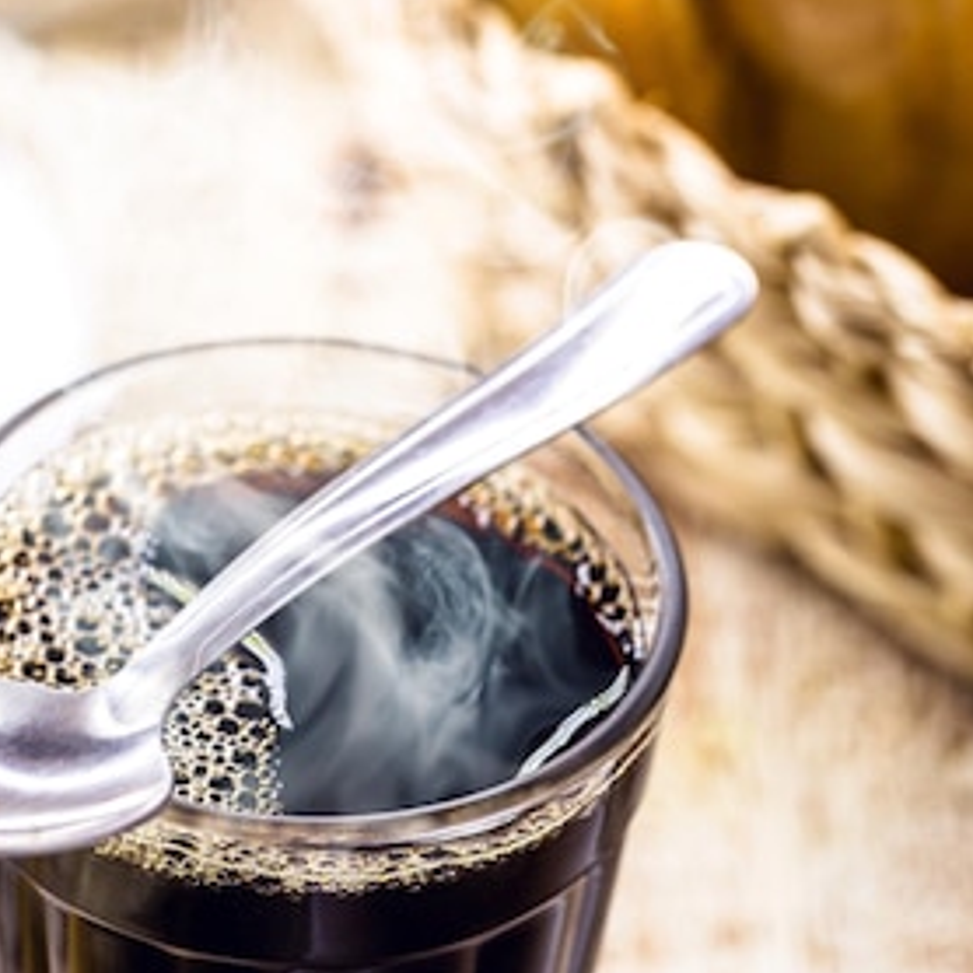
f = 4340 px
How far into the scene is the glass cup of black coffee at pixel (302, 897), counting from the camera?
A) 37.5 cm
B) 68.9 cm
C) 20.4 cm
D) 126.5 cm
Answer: A
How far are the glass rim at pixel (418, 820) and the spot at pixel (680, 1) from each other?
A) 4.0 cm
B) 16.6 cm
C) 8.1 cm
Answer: B
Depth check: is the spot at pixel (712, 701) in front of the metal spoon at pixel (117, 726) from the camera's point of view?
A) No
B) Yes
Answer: A
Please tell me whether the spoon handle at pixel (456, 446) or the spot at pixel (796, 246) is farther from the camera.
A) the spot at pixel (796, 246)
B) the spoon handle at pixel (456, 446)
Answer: A
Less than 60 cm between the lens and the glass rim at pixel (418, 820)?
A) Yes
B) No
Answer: A
